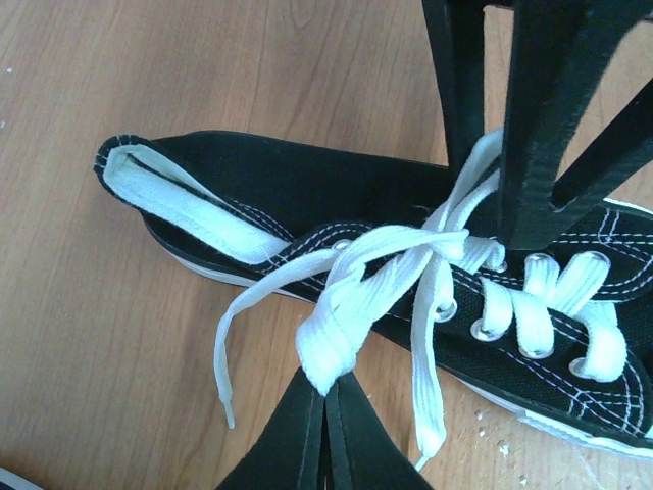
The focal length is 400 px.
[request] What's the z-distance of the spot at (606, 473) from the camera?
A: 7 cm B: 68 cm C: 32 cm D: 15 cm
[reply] D
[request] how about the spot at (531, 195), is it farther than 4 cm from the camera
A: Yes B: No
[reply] A
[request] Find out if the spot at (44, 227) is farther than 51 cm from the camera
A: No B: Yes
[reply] A
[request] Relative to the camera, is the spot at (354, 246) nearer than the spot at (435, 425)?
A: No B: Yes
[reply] B
